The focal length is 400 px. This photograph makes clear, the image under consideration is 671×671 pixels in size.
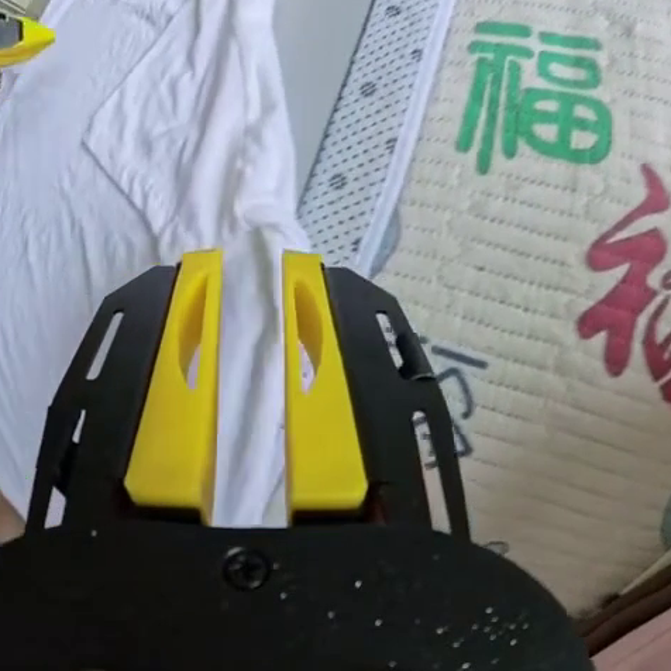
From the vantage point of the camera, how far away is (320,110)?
0.883 ft

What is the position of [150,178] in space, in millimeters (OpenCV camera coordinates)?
(-166, -140, 314)

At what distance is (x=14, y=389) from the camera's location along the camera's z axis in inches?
14.95

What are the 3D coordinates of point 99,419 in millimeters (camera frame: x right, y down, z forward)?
(-43, 17, 66)

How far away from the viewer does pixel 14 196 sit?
38.4 centimetres

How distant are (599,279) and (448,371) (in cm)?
11.5

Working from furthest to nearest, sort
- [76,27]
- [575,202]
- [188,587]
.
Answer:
[76,27]
[575,202]
[188,587]

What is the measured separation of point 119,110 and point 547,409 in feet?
1.51

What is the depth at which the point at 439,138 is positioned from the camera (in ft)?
0.85

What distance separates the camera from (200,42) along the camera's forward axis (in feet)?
0.96

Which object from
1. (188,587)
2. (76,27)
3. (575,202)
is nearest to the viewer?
(188,587)

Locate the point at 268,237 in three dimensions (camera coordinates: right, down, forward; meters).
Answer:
(-0.049, -0.073, 0.289)

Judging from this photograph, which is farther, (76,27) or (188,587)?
(76,27)

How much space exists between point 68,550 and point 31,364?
0.44 meters

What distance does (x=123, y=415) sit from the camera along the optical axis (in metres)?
0.07

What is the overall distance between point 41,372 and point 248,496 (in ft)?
0.88

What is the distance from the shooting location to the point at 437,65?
0.25m

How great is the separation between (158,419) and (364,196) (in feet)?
0.77

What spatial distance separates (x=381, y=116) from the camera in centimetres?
26.1

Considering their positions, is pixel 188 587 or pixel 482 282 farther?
pixel 482 282

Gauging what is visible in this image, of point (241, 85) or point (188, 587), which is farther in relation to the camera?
point (241, 85)

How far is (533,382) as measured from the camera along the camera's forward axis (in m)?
0.25

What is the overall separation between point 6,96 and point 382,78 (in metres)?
0.59
